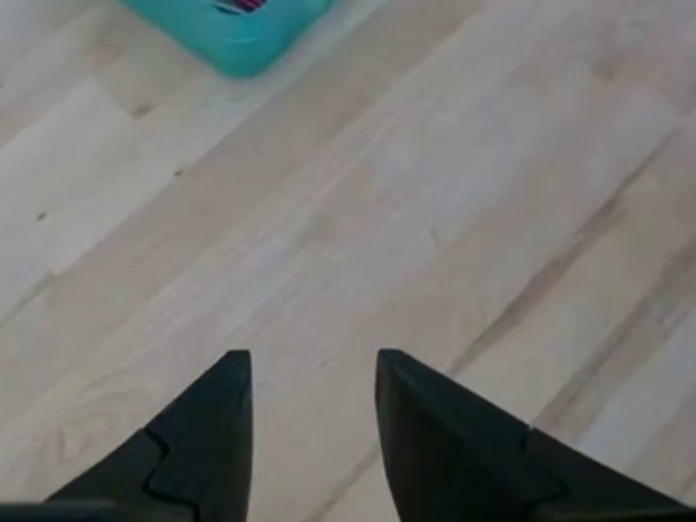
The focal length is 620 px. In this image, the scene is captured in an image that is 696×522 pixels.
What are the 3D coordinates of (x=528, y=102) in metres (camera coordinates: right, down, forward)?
(0.110, -0.098, 0.403)

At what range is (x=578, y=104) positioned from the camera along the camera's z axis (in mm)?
405

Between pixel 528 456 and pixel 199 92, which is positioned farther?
pixel 199 92

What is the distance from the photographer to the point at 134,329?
33.0 cm

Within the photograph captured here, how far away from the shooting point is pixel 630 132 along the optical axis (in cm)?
40.1

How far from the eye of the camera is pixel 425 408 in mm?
83

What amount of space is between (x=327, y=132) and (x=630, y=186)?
0.18 metres

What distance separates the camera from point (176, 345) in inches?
12.98

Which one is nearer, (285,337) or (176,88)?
(285,337)

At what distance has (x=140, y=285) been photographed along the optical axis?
1.112 ft

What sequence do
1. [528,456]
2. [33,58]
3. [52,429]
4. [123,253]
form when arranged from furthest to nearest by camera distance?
[33,58] → [123,253] → [52,429] → [528,456]

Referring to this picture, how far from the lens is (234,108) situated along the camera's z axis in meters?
0.38

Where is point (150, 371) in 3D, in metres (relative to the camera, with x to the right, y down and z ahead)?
(-0.107, 0.060, 0.323)

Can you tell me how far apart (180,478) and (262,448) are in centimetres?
26.8

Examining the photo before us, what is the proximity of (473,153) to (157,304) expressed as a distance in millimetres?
207

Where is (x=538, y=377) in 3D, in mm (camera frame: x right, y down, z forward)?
(98, 61, 343)

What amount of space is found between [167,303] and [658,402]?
0.27m

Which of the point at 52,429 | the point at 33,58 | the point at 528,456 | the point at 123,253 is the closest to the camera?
the point at 528,456

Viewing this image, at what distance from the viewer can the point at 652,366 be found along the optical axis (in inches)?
13.84

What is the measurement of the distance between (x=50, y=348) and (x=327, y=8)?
280 millimetres

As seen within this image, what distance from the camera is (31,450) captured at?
303mm

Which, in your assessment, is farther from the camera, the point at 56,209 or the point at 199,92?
the point at 199,92

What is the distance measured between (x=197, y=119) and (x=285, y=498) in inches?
8.97
